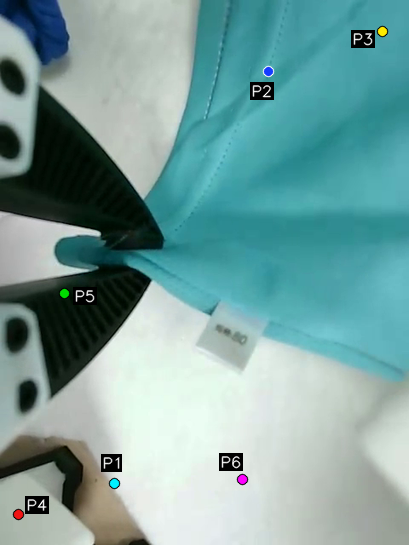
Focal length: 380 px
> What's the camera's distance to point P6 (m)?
0.144
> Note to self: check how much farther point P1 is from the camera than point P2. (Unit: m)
0.025
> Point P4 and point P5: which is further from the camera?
point P4
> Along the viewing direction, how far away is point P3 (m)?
0.128
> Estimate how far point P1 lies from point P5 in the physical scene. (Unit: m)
0.115
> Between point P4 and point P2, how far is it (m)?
0.187
